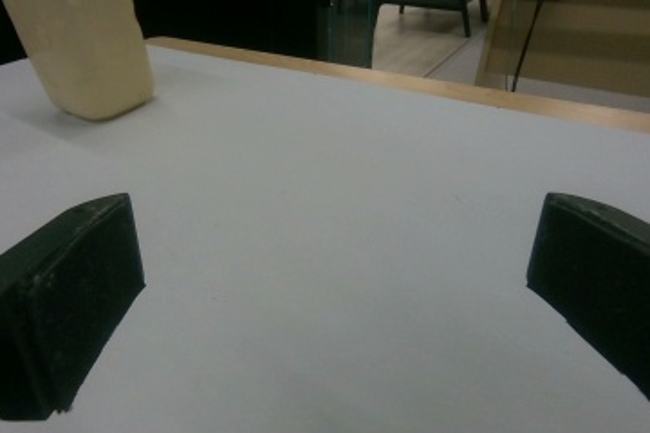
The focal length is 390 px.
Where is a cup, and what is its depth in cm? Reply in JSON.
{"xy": [83, 56], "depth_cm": 33.3}
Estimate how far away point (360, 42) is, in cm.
198.6
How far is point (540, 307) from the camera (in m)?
0.18
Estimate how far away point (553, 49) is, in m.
1.29
